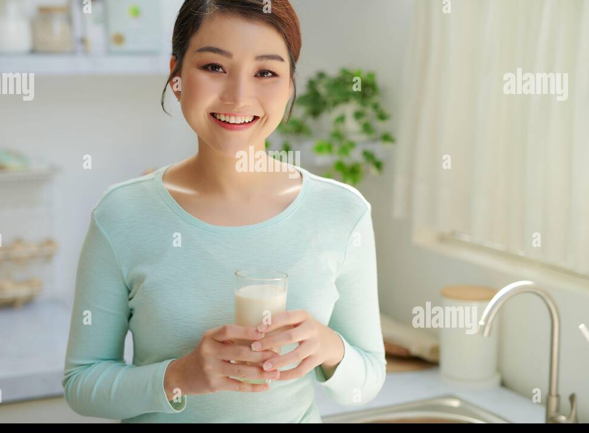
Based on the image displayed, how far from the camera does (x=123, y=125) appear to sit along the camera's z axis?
8.91ft

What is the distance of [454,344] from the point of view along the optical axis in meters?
2.03

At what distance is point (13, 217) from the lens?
8.47 feet

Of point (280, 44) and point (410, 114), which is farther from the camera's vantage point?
point (410, 114)

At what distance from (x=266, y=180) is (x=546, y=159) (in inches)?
40.8

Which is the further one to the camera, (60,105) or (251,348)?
(60,105)

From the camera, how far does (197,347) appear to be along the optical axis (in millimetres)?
907

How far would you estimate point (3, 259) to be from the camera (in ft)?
8.26

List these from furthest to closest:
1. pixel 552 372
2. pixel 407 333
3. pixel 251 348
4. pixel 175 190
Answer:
pixel 407 333
pixel 552 372
pixel 175 190
pixel 251 348

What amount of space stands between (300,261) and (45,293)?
1814 millimetres

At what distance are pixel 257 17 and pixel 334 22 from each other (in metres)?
1.64

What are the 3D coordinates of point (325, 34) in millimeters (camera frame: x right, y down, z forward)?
(93, -554, 2590)

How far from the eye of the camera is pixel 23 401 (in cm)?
202

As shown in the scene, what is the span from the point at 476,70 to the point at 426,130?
210mm

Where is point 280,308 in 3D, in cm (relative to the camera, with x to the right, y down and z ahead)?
(-2, 10, 93)

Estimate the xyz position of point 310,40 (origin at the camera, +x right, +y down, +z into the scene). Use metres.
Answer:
(0.05, -0.55, 2.64)

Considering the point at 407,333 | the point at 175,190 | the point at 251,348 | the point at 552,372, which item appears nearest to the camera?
the point at 251,348

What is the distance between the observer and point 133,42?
254cm

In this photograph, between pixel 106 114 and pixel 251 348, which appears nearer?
pixel 251 348

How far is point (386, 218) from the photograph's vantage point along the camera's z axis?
2466 millimetres

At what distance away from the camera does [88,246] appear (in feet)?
3.27

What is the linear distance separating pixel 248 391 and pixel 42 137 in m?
1.89

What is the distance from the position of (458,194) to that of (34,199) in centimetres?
129
